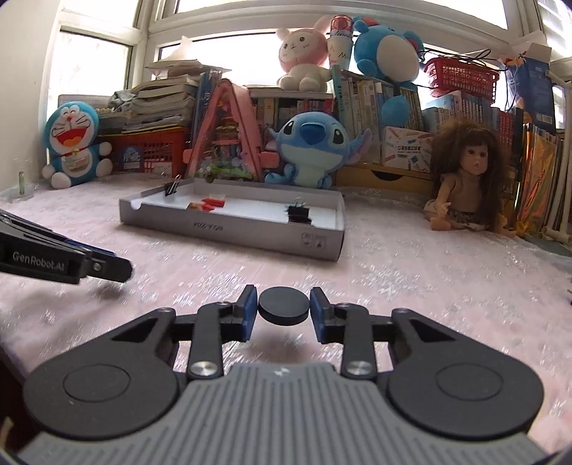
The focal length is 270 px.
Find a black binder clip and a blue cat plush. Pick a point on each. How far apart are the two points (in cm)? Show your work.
Black binder clip: pixel (299, 209), depth: about 42.0 cm
Blue cat plush: pixel (70, 133), depth: about 51.0 cm
Difference across the image: about 63.1 cm
Depth difference = 51.0 - 42.0 = 9.0 cm
Distance = sqrt(difference across the image^2 + depth difference^2) = sqrt(63.1^2 + 9.0^2) = 63.7 cm
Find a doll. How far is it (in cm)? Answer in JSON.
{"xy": [467, 160], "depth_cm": 42.2}
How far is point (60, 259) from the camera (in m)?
0.106
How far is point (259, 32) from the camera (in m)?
0.710
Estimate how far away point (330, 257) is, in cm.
28.4
